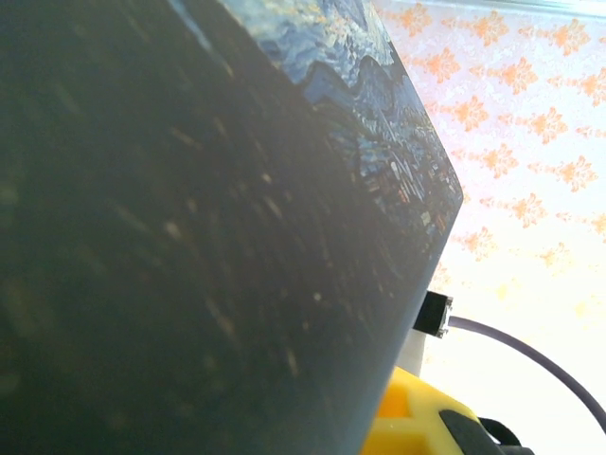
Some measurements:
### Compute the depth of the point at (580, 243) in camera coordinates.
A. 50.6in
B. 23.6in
B

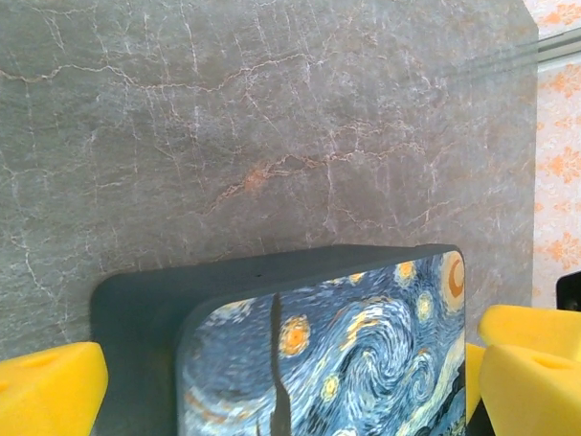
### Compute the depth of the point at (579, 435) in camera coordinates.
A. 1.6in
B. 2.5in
B

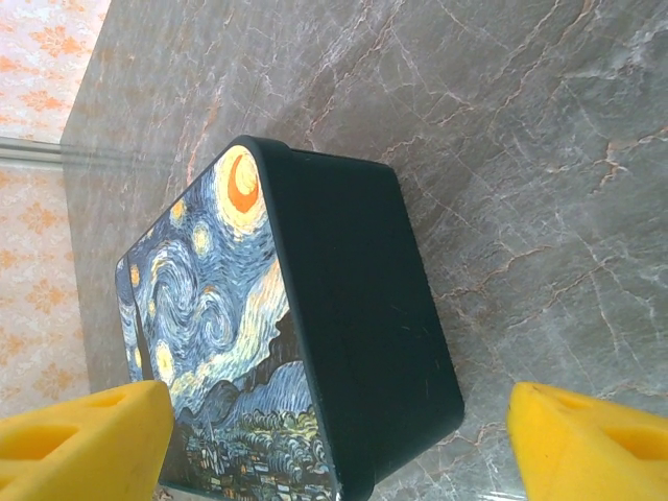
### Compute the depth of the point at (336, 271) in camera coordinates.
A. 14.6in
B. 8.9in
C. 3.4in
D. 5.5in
D

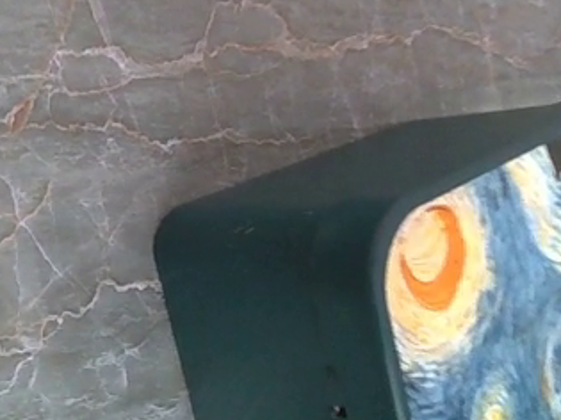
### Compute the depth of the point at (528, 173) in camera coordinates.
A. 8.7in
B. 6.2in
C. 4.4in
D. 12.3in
B

